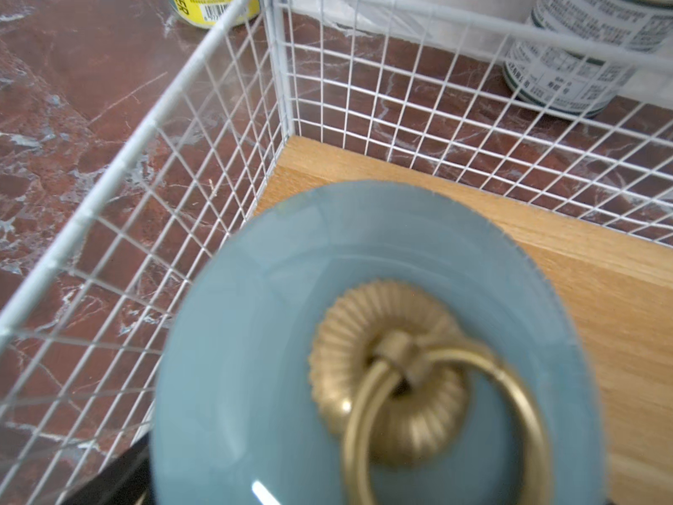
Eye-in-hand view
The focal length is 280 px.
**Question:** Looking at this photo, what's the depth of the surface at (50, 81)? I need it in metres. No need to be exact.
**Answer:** 0.19

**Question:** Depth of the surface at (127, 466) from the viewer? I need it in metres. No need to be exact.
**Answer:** 0.06

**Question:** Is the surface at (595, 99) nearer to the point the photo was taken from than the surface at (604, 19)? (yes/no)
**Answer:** no

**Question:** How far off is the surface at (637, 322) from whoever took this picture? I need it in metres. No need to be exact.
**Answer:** 0.13

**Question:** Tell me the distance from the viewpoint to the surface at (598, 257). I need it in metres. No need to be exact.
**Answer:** 0.14

